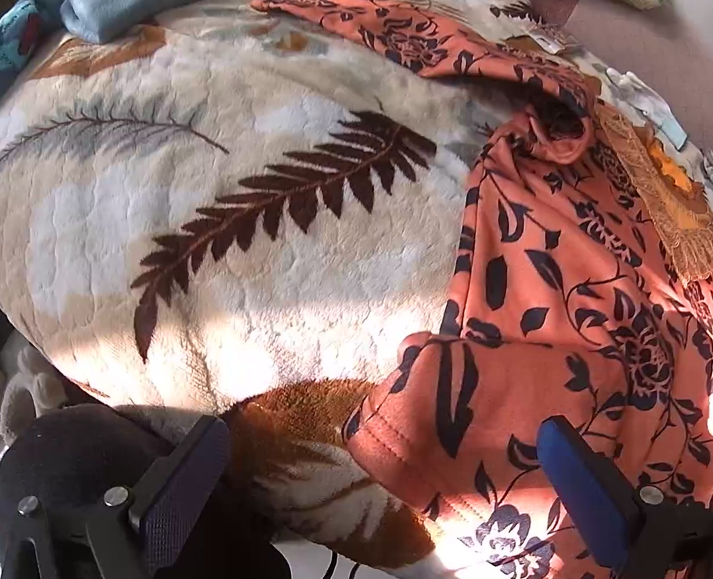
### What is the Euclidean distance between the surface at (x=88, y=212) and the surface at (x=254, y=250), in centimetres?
11.4 cm.

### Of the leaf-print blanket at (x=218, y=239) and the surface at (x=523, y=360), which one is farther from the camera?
The leaf-print blanket at (x=218, y=239).

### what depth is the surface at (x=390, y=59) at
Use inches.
10.8 in.

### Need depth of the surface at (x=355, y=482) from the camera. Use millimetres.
155 mm.

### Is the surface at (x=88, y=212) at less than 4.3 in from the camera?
No.

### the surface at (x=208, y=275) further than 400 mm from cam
No.

